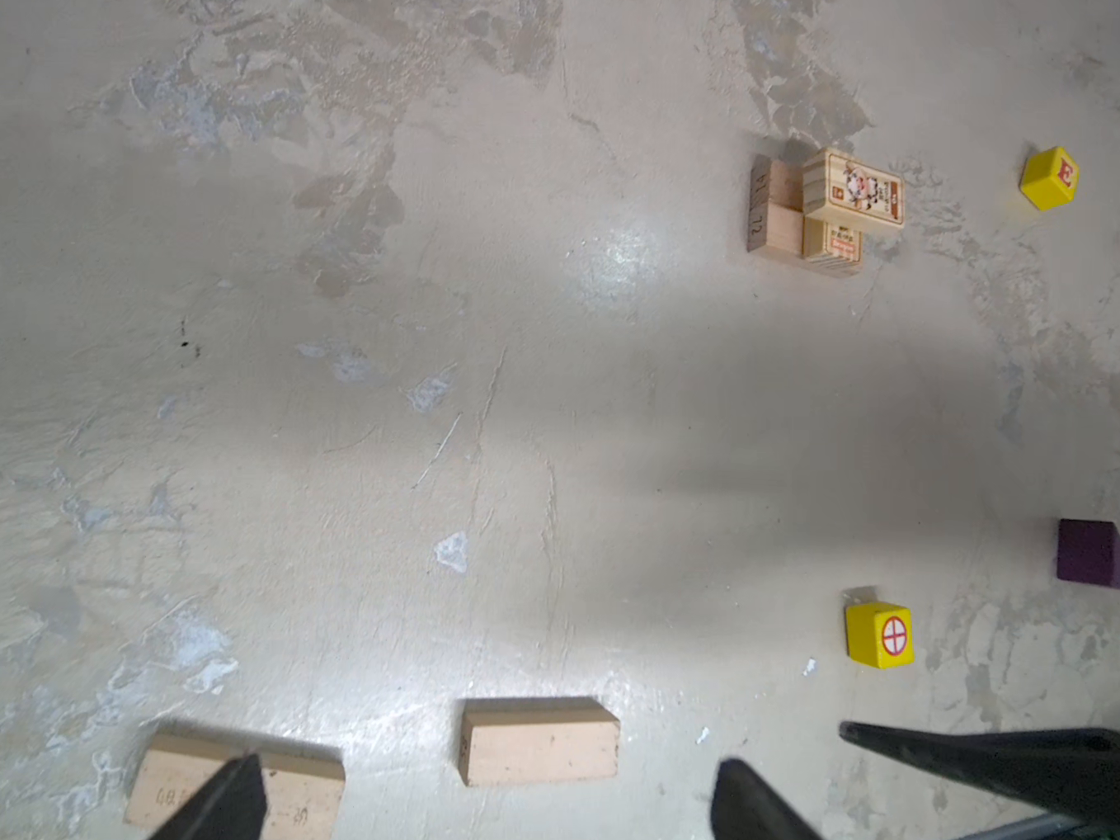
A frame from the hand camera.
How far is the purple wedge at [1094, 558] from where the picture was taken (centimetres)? approx. 38.8 centimetres
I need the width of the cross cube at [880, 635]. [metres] approx. 0.036 metres
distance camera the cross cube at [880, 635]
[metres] approx. 0.316 metres
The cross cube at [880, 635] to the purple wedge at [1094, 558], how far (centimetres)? approx. 21.5 centimetres
